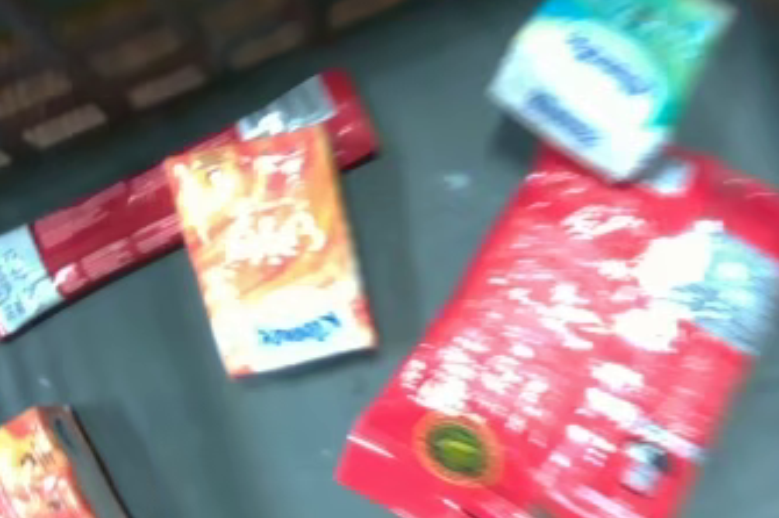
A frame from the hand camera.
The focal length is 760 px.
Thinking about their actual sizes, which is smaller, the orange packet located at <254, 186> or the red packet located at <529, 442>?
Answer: The orange packet.
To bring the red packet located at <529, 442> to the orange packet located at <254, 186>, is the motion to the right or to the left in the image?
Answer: Left.
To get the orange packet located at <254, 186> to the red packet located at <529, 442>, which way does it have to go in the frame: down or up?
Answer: Down.
